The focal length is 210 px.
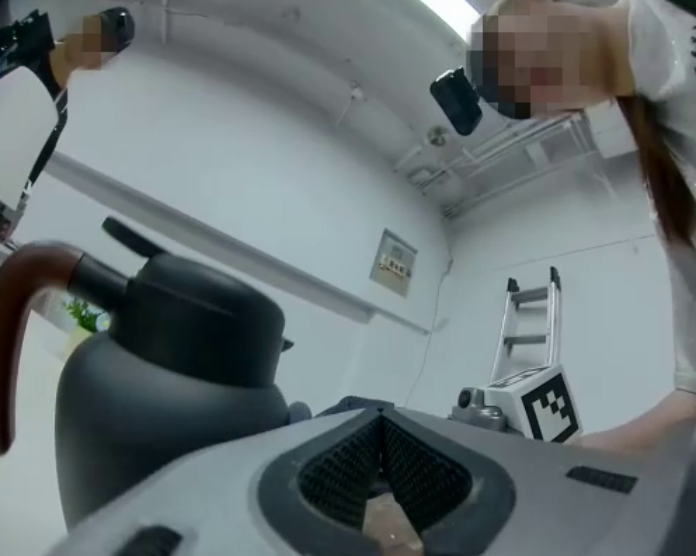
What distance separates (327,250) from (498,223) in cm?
184.3

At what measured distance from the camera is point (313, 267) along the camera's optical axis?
5.430 feet

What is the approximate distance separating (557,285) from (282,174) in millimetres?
2273

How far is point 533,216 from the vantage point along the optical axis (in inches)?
63.16

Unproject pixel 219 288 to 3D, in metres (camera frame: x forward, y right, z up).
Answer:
(0.092, -0.059, -0.004)

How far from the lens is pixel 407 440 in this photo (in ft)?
0.24

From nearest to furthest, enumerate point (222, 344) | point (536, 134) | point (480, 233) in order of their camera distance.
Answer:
point (222, 344) < point (536, 134) < point (480, 233)

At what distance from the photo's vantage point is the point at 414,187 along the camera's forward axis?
241.7 centimetres

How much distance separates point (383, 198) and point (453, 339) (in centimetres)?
157.6

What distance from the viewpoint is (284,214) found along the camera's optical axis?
5.317 ft

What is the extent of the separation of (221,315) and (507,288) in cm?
197.3

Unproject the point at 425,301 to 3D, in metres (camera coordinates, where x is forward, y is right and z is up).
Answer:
(2.145, 0.828, -0.238)

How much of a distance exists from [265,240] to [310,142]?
1061 millimetres

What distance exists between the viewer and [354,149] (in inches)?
81.90

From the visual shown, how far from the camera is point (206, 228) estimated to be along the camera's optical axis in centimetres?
137.9

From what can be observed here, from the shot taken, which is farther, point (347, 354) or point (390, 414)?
point (347, 354)

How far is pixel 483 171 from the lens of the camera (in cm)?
198.7

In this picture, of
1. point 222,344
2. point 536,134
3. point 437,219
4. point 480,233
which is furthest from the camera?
point 437,219

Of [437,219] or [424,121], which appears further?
[437,219]

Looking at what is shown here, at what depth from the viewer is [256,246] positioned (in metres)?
1.49

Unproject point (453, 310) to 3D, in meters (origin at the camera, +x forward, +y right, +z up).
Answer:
(1.950, 1.066, -0.320)

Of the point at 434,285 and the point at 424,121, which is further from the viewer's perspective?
the point at 434,285

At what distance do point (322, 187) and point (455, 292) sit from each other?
5.460 ft
